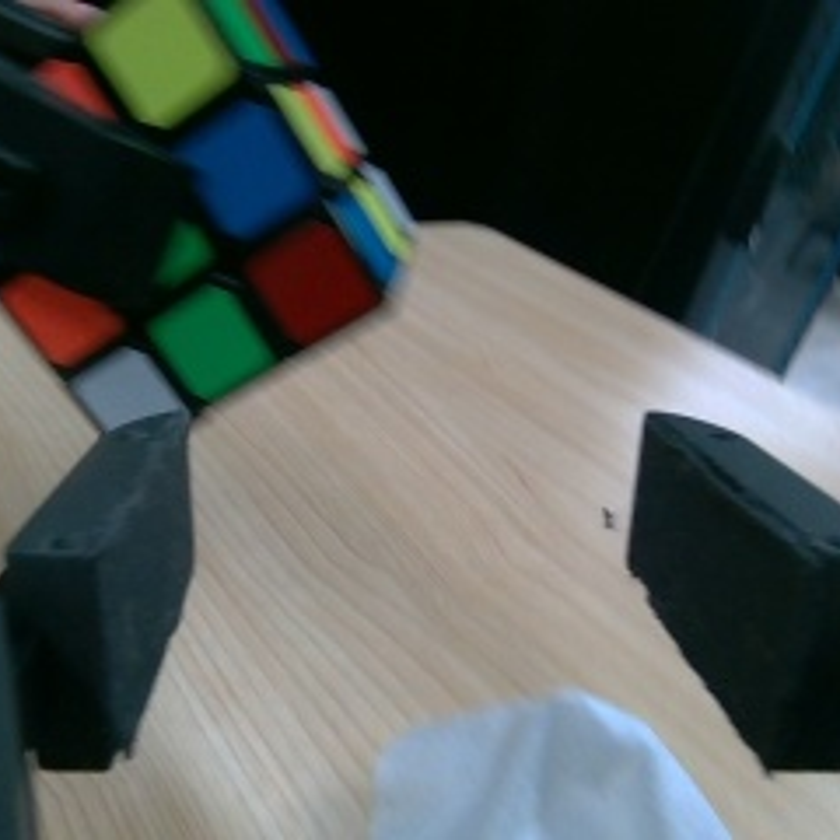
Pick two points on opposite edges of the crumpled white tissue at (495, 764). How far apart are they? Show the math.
Physical size ~ 7.9 cm
Edges: (379, 764), (680, 764)
Size in the image = 680 - 379 = 301 px
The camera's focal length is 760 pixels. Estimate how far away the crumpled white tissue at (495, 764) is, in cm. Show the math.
Distance from the camera = focal length * physical size / size in the image = 760 * 7.9 / 301 = 19.9 cm
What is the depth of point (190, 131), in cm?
11.4
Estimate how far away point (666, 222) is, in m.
1.281
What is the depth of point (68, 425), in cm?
29.4
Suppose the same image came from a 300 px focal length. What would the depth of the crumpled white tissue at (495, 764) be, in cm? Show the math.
Distance from the camera = focal length * physical size / size in the image = 300 * 7.9 / 301 = 7.9 cm
